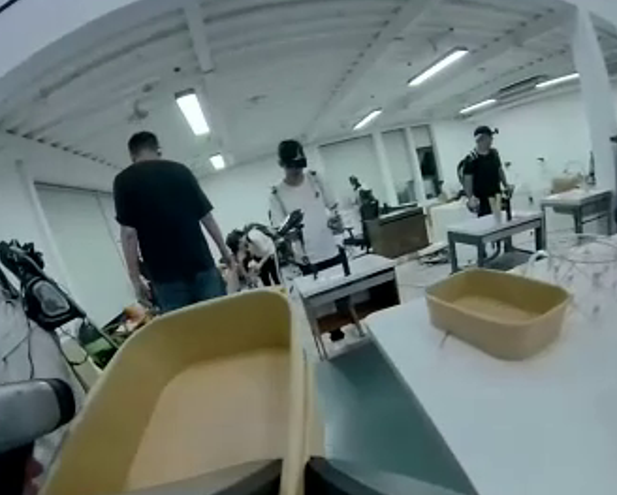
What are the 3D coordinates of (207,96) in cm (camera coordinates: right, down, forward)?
(-118.2, -186.2, 331.9)

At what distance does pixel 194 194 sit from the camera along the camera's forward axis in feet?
5.177

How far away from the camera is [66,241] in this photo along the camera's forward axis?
8.864 ft

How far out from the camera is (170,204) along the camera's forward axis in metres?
1.464

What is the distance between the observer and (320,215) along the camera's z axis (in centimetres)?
209.4

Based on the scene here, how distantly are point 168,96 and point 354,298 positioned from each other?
2.945 metres

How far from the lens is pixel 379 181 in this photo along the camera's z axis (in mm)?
5780

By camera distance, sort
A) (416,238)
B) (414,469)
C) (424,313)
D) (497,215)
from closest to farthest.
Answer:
(424,313) → (414,469) → (497,215) → (416,238)

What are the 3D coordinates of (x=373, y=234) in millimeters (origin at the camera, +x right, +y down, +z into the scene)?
(1000, -220, 4435)

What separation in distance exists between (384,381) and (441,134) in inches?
226.67

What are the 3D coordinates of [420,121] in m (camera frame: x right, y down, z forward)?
(2.228, -2.623, 5.630)

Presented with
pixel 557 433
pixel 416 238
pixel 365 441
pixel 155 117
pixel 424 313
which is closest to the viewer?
pixel 557 433

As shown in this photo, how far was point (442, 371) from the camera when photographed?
25.2 centimetres

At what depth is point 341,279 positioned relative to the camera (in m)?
1.660

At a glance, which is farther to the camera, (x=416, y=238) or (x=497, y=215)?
(x=416, y=238)

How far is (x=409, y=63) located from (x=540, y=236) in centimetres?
322.0

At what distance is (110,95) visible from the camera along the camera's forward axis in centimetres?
239.9

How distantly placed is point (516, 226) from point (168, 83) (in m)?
3.409

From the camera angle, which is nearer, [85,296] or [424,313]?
[424,313]

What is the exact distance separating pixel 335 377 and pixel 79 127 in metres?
3.569

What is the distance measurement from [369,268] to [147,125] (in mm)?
3418

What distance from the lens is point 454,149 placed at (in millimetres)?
5688

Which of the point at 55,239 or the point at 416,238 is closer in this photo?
the point at 55,239
